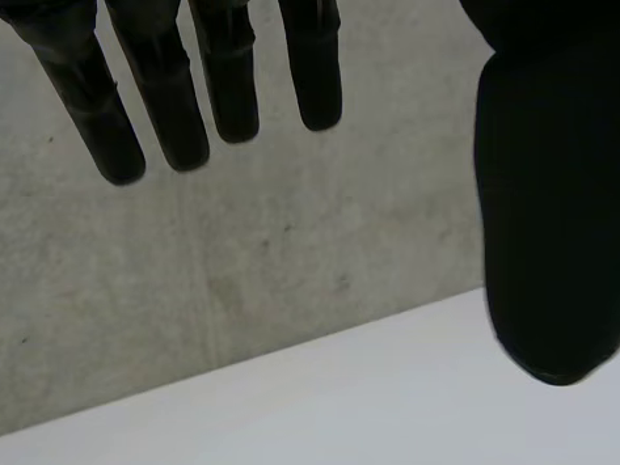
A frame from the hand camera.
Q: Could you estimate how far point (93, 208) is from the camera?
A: Approximately 60.3 cm.
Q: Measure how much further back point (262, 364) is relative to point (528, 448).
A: 29.0 cm farther.
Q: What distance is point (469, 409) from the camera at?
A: Depth: 46.2 cm.
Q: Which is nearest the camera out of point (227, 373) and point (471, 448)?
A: Point (471, 448) is closer to the camera.
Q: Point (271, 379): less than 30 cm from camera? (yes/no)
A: No.
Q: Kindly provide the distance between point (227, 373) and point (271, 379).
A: The distance is about 7.6 cm.
